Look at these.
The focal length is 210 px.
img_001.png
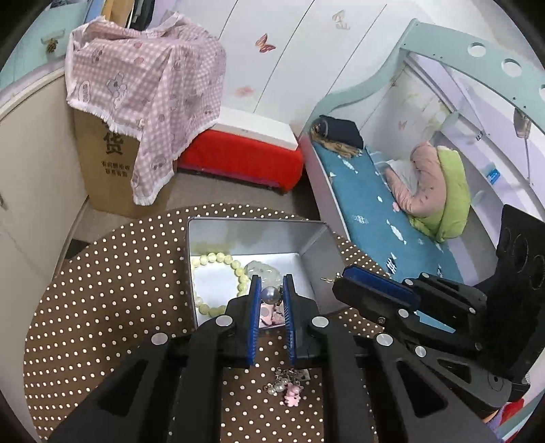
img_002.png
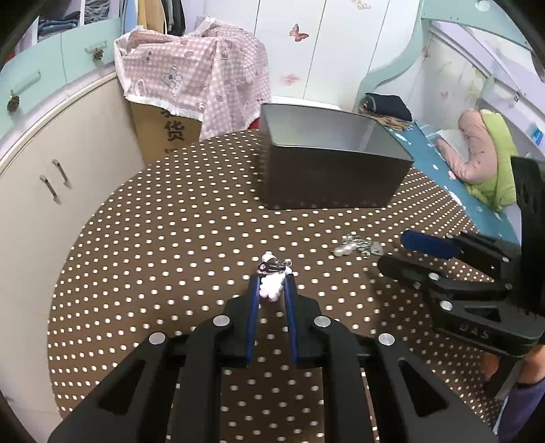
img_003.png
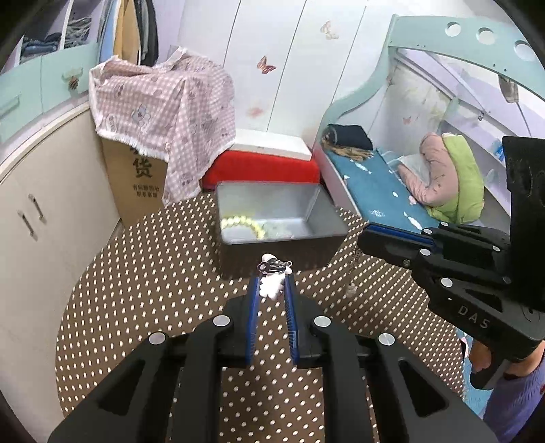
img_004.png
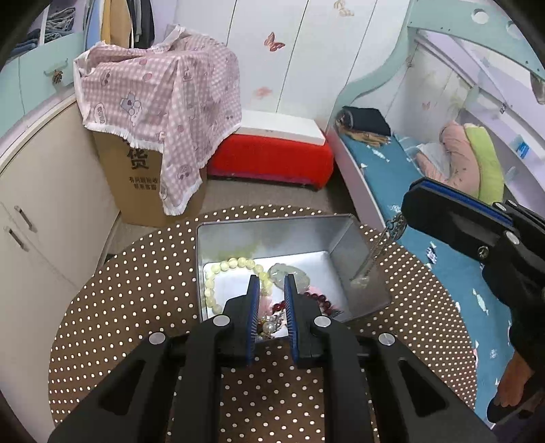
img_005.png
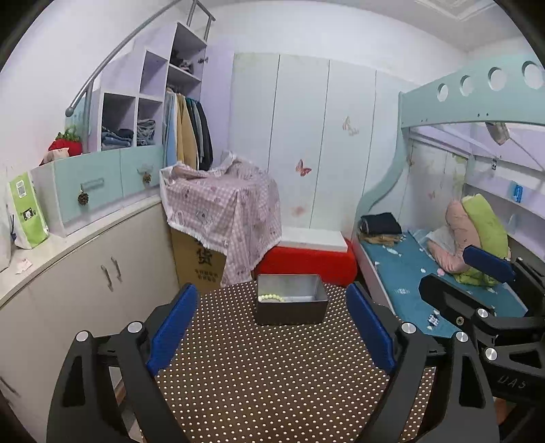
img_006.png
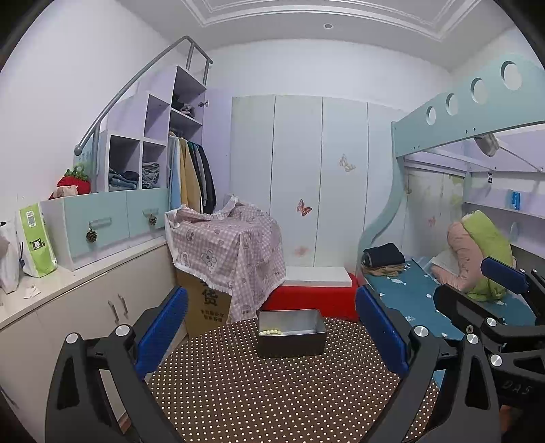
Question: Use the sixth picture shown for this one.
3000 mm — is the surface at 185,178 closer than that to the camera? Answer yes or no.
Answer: yes

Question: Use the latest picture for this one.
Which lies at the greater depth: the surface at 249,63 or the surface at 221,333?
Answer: surface at 249,63

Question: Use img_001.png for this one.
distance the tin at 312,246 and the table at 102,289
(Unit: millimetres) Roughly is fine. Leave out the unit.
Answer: 234

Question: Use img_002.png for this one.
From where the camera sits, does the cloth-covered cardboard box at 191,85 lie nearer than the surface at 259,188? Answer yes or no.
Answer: no

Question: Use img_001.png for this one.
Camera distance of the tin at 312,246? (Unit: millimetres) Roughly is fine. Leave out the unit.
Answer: 243

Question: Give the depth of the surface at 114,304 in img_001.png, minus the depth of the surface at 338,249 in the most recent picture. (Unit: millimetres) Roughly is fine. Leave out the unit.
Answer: -1592

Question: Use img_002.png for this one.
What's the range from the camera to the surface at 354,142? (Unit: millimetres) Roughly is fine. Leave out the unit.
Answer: 246

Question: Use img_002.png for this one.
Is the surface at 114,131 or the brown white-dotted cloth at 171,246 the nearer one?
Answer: brown white-dotted cloth at 171,246

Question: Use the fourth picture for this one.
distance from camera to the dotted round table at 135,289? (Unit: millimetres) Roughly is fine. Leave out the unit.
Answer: 173

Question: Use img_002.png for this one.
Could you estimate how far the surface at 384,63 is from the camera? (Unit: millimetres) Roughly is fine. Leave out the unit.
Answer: 972

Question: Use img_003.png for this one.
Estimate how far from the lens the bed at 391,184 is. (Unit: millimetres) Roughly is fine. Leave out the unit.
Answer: 1227

